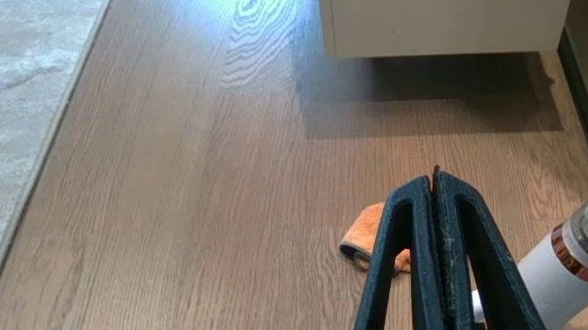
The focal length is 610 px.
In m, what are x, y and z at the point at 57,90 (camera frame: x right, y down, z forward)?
(-0.430, -0.132, 1.179)

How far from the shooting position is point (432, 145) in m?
1.00

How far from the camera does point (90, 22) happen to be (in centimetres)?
132.2

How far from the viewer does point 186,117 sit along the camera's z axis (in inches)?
43.43

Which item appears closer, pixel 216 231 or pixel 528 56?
pixel 216 231

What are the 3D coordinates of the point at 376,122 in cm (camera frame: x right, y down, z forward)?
(13.9, -7.3, 104.7)

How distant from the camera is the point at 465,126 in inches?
40.27

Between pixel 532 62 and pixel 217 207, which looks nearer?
pixel 217 207

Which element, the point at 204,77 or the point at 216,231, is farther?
the point at 204,77

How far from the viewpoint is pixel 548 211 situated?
88.0 centimetres

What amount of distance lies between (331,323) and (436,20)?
0.49 meters

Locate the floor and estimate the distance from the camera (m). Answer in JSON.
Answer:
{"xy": [204, 256], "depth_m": 0.895}

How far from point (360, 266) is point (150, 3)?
0.80 meters

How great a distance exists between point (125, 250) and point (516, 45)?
0.69 meters

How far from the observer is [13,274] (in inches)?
35.97

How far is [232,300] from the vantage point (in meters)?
0.84

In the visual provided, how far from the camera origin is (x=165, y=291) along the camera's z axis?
33.94 inches

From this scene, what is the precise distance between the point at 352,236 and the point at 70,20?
0.82 metres
